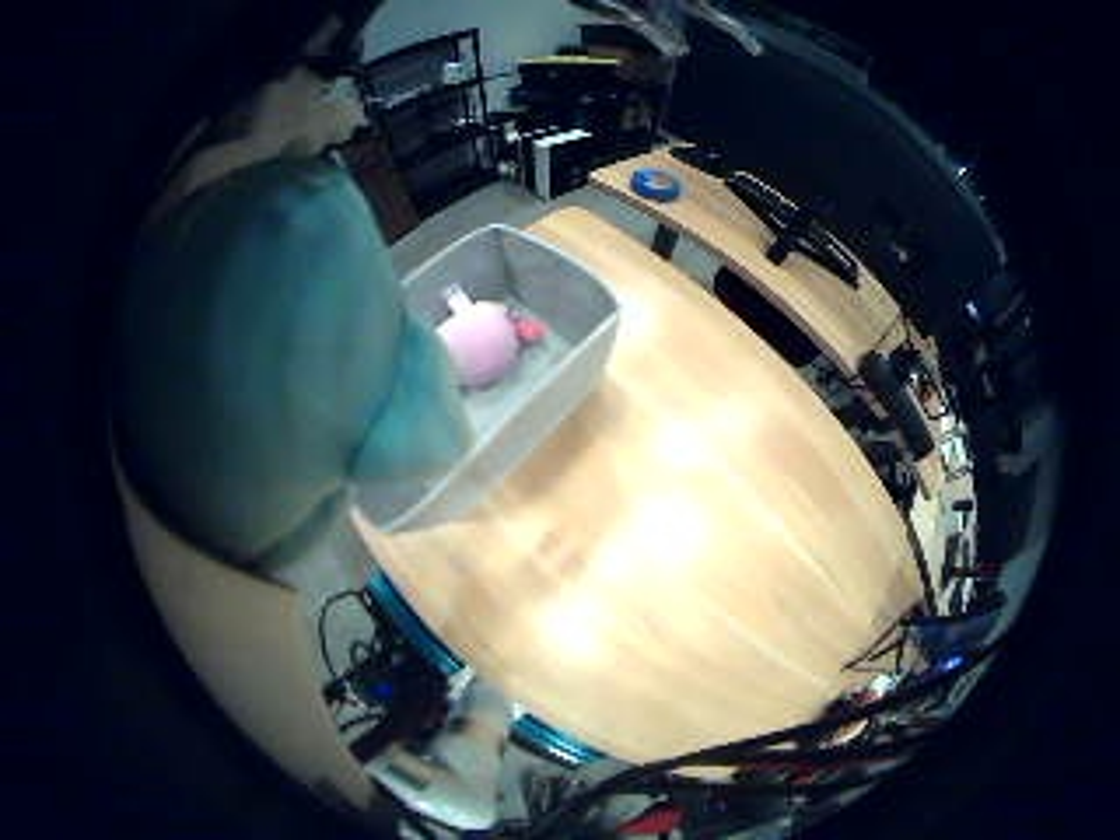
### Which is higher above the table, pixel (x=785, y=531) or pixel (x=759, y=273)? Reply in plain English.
It's pixel (x=759, y=273).

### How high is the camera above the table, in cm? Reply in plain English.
The camera is at 37.2 cm.

